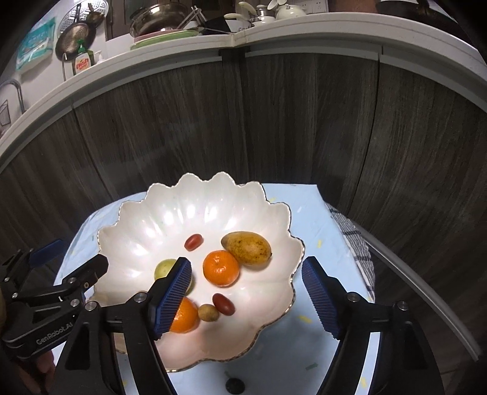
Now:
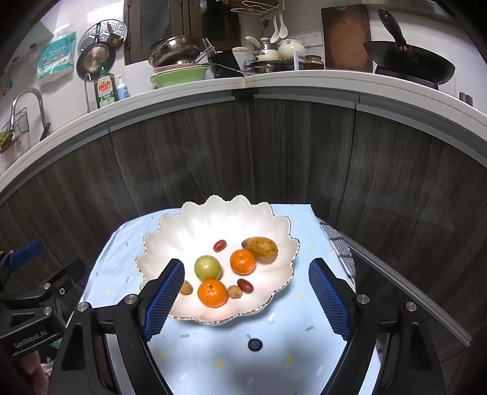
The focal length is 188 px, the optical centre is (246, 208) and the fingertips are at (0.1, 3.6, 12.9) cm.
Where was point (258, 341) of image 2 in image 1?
[239, 384]
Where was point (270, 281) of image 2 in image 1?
[259, 301]
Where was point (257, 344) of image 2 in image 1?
[238, 388]
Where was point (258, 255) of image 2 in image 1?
[242, 261]
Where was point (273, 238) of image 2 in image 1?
[265, 235]
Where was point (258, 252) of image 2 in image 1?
[242, 258]
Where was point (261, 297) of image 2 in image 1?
[244, 328]
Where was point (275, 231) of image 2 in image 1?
[268, 224]
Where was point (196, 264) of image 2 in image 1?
[155, 273]
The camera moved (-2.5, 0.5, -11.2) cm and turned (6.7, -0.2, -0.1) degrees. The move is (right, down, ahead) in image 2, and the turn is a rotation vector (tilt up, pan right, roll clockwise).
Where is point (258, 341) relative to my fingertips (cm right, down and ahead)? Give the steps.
Same point in image 1: (239, 384)
Lens distortion: too large to triangulate
Estimated depth ≈ 22.0 cm
Right of the camera ≈ 1.8 cm
Down from the camera ≈ 19.2 cm
Offset = (right, down, depth) − fingertips = (1.8, 19.2, 22.0) − (0.1, 3.6, 12.9) = (1.7, 15.6, 9.1) cm
Between the fingers? no
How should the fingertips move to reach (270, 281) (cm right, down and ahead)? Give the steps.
Same point in image 1: (259, 301)
Lens distortion: small
Without the rotation = (259, 301) rotated by (-6.7, 0.2, 0.1) degrees = (260, 330)
Disparity in y = 330 − 281 = 49 px
Pixels from centre = 330 − 208 = 122 px
Depth = (focal length × move down − pixels from centre × move ahead) / disparity = (188 × 0.5 − 122 × (-11.2)) / 49 = (94 − (-1366.4)) / 49 = 1460.4 / 49 = 29.8 cm
Right of the camera ≈ 4.1 cm
Down from the camera ≈ 12.3 cm
Offset = (right, down, depth) − fingertips = (4.1, 12.3, 29.8) − (0.1, 3.6, 12.9) = (4.0, 8.7, 16.9) cm
Between the fingers? no
